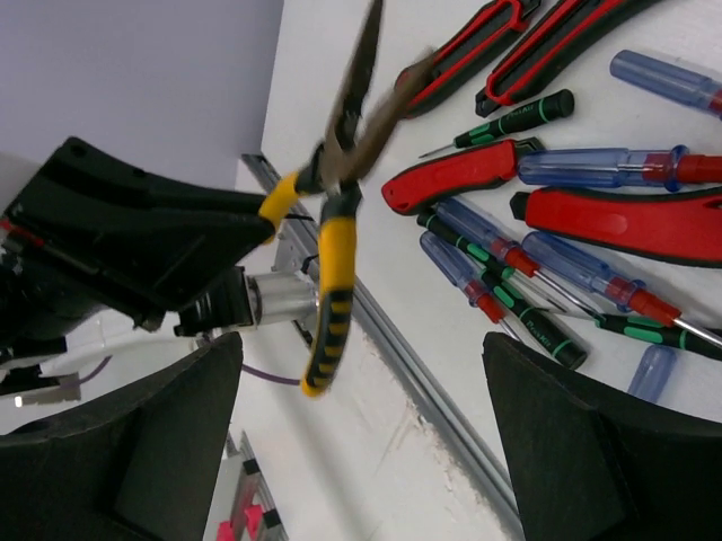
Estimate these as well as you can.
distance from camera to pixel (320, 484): 25 inches
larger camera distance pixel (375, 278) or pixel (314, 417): pixel (314, 417)
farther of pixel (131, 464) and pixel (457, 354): pixel (457, 354)
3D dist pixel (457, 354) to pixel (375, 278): 5 inches
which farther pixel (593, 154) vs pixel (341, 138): pixel (593, 154)
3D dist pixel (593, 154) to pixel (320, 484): 22 inches
